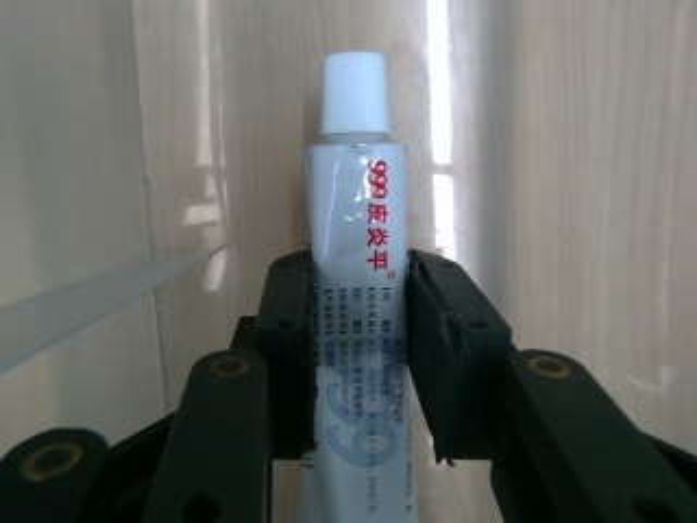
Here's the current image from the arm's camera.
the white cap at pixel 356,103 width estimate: 1.2 centimeters.
